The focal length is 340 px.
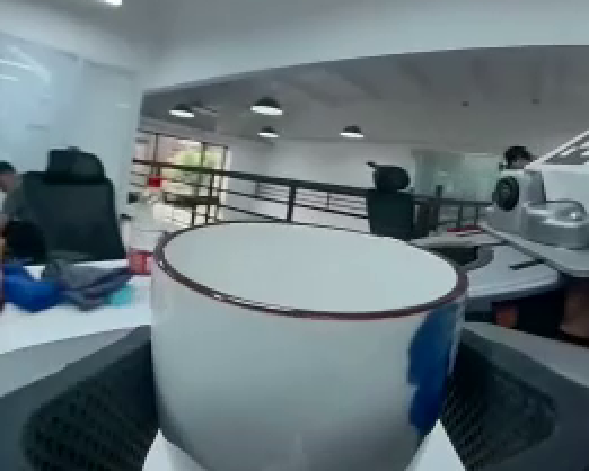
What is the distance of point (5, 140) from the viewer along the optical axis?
347.2 centimetres

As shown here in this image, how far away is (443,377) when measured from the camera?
6.8 cm

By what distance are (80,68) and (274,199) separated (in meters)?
3.334

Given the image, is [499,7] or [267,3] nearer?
[499,7]

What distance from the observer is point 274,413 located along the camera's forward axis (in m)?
0.062

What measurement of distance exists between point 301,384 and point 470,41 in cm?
284.1

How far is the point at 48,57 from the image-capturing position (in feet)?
11.798

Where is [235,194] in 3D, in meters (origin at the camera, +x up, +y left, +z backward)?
(0.546, 0.811, -4.654)

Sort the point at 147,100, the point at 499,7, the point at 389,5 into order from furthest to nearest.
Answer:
the point at 147,100
the point at 389,5
the point at 499,7

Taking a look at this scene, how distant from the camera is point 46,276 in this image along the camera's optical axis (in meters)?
0.542

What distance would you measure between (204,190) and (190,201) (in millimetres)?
256

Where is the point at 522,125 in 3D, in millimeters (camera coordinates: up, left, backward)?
(1416, -3183, -4004)

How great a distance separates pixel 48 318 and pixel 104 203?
1415mm

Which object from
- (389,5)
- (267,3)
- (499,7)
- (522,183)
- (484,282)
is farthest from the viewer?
(267,3)

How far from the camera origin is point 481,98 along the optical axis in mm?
4217

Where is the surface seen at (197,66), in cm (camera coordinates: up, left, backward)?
(216.8, 130.1, -399.6)

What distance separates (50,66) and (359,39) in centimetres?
406.7

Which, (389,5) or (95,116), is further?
(95,116)

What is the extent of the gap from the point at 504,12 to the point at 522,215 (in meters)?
2.777

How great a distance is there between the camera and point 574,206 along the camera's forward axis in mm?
125

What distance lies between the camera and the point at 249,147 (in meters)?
5.320

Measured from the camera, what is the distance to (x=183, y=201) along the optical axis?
4.721 metres

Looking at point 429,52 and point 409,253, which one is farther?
point 429,52
